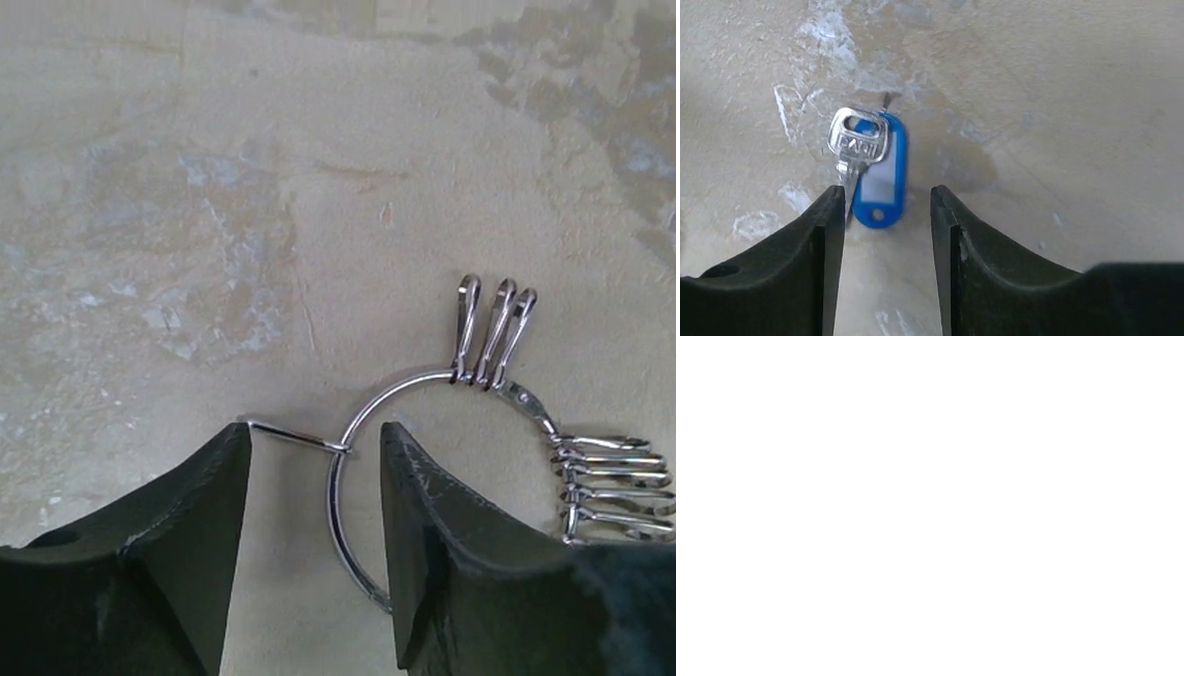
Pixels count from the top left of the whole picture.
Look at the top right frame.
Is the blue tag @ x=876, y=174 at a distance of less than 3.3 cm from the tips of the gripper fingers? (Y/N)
Y
